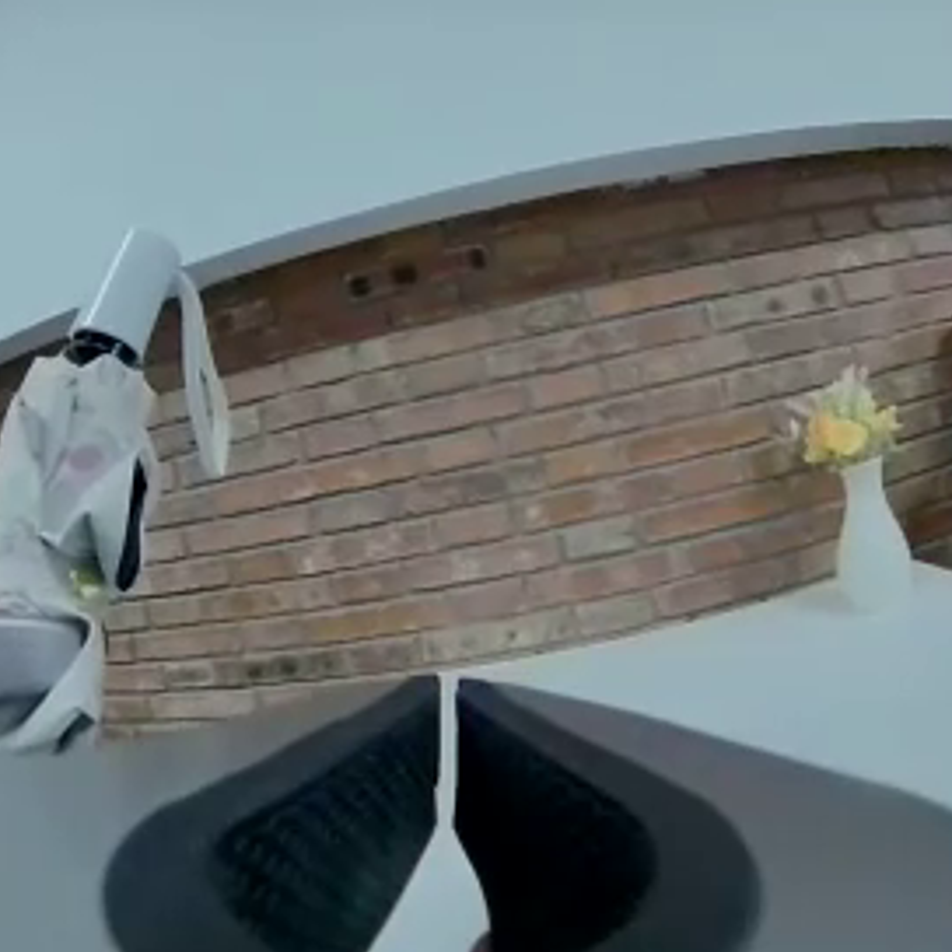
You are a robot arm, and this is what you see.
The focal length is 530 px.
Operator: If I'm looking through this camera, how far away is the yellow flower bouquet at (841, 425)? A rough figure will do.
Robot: 56 centimeters.
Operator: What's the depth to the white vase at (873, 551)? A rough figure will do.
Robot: 57 centimeters.
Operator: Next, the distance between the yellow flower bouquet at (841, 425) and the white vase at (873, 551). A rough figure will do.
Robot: 18 centimeters.
